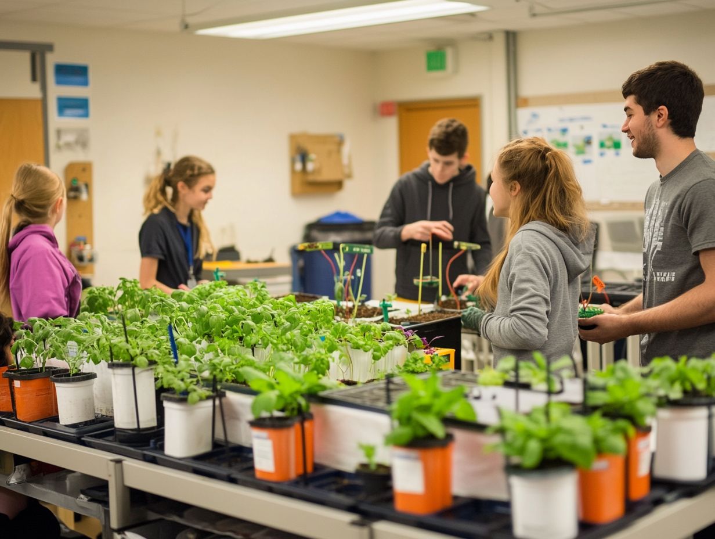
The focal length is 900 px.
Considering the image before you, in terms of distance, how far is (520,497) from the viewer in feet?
5.01

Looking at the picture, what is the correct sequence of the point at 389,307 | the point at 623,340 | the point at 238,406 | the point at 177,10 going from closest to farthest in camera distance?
the point at 238,406, the point at 389,307, the point at 623,340, the point at 177,10

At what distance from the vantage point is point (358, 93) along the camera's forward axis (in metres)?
8.50

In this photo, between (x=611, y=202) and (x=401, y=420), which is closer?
(x=401, y=420)

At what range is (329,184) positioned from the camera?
8258 millimetres

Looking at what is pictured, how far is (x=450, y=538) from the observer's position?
1602mm

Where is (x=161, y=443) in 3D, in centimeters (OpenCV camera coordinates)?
(-49, 43, 223)

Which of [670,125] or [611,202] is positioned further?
[611,202]

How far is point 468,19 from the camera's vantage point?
6547 mm

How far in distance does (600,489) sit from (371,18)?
171 inches

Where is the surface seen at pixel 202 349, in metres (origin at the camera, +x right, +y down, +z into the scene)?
(-0.43, 0.22, 2.48)

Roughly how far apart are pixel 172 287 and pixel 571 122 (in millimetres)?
4058

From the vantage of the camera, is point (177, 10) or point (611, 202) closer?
point (177, 10)

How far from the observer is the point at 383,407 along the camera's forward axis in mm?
1851

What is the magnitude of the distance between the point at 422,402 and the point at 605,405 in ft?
1.15

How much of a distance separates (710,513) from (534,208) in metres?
0.93

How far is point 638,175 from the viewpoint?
267 inches

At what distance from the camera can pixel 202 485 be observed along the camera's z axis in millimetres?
1992

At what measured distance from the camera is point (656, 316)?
244cm

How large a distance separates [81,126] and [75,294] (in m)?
3.57

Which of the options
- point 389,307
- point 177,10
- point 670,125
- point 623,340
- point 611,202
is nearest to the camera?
point 670,125

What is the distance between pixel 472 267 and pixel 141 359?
269cm

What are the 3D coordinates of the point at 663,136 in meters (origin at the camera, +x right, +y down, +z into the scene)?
(0.86, -0.37, 2.52)
